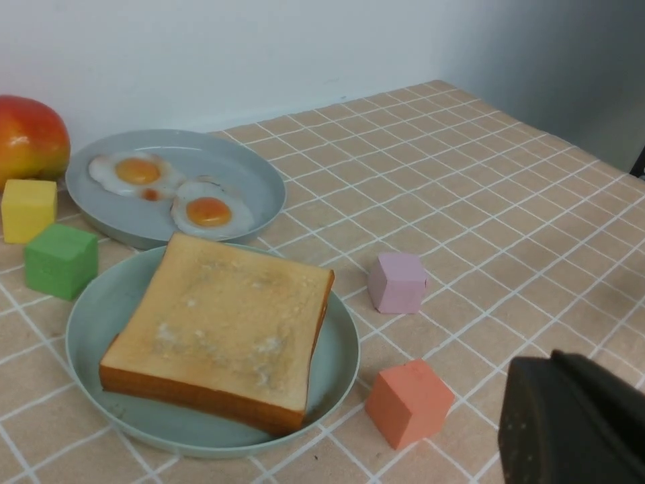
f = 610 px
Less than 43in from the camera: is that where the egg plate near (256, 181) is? yes
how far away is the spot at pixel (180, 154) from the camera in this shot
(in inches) Estimated at 23.5in.
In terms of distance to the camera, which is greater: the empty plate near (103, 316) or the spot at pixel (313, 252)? It's the spot at pixel (313, 252).
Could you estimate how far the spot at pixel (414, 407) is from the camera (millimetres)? Looks like 356mm.
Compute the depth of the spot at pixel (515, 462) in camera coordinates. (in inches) The depth is 4.2in.
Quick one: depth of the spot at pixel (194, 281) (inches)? Approximately 15.3in.
